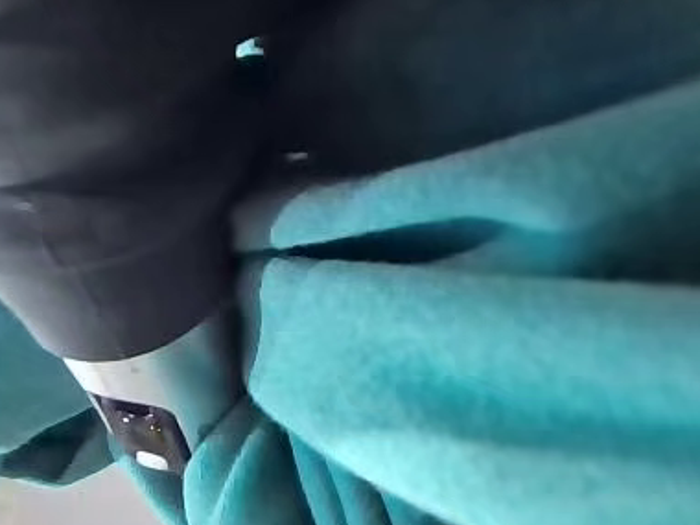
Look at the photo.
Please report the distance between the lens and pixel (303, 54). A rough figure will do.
Its depth is about 7 centimetres.
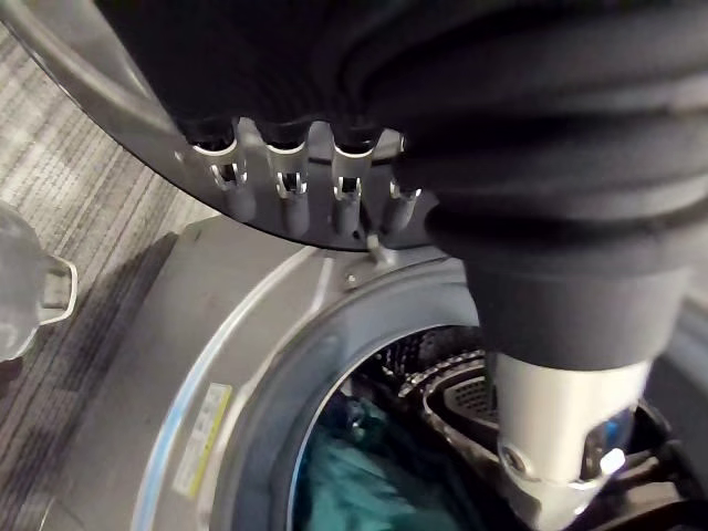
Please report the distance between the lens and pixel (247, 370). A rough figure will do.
Its depth is about 29 centimetres.
